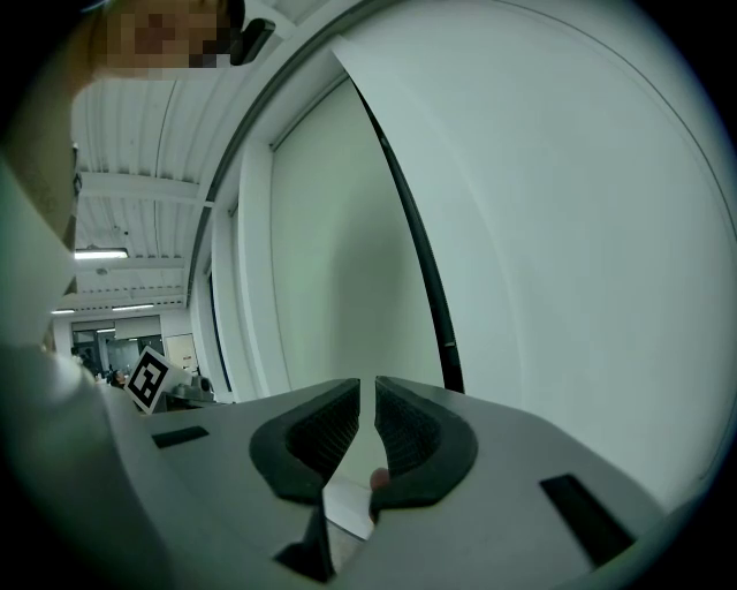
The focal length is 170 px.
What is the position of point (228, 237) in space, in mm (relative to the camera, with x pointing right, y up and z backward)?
(-1373, 537, -1446)

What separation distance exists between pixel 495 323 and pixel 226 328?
177.6cm

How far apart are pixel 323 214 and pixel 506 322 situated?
654mm

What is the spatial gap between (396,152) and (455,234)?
218mm

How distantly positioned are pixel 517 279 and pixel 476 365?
150 mm

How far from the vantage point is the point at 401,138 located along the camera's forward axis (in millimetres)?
295

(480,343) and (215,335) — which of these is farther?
(215,335)

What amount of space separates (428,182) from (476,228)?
12.0 centimetres

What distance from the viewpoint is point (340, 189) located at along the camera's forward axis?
580mm

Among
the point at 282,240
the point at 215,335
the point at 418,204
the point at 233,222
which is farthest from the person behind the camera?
the point at 215,335

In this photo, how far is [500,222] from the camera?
0.216 meters

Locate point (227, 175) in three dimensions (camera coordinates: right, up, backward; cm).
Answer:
(-123.9, 104.1, -114.4)

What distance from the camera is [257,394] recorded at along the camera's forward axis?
124.9 centimetres

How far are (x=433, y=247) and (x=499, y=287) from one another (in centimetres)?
12.3

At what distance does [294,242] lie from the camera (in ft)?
2.434

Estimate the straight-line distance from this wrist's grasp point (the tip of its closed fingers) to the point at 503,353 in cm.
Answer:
25.2

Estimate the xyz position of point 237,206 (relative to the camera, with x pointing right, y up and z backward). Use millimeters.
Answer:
(-1283, 852, -1422)

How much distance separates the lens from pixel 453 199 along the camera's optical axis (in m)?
0.254

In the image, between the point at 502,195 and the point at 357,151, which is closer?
the point at 502,195

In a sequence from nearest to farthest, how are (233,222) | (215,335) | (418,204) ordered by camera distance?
(418,204), (233,222), (215,335)

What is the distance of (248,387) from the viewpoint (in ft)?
4.094

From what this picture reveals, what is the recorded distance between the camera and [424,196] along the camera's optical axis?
0.281 meters

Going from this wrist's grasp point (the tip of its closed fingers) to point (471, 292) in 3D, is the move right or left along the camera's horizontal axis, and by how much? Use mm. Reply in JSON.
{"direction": "right", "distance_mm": 174}

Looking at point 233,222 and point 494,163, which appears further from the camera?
point 233,222

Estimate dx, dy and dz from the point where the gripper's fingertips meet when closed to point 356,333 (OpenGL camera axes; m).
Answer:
(-0.019, -0.073, -0.402)

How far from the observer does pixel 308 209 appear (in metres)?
0.694

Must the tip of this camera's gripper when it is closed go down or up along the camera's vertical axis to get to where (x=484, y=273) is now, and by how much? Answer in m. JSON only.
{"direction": "up", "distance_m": 0.080}
